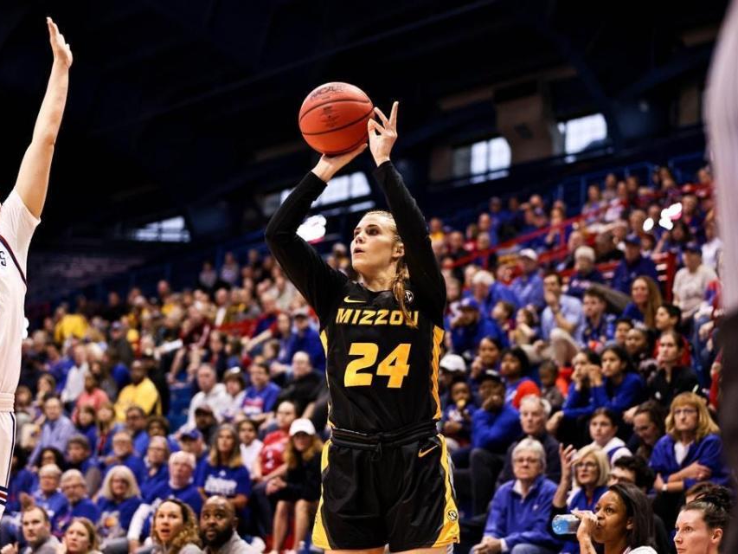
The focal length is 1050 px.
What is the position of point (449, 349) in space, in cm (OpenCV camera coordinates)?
(85, 76, 1106)

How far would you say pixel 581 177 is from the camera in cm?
1832

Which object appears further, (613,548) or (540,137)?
(540,137)

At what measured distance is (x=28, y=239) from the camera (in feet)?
13.7

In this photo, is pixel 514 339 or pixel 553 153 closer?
pixel 514 339

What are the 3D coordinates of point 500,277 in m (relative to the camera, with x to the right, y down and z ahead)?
(1.57, 0.01, 12.54)

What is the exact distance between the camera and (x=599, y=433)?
7333mm

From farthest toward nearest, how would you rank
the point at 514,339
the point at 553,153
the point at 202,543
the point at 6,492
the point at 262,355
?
1. the point at 553,153
2. the point at 262,355
3. the point at 514,339
4. the point at 202,543
5. the point at 6,492

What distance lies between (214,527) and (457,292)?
17.8 feet

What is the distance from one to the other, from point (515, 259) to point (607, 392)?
5.46m

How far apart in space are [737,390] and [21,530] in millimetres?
9304

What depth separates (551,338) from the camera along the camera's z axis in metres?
9.74

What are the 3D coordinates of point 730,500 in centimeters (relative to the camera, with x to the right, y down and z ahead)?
(170, 105, 494)

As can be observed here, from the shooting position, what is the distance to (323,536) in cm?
405

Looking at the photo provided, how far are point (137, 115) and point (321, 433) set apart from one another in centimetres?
1392

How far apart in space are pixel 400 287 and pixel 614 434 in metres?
3.83

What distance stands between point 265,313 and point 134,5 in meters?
7.50

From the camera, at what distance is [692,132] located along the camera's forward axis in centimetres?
1825

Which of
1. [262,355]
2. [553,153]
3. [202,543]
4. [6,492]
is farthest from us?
[553,153]

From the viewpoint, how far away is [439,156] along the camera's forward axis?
22.6 meters

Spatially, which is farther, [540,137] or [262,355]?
[540,137]

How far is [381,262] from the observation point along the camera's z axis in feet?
14.4

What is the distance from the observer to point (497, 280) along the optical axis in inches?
503
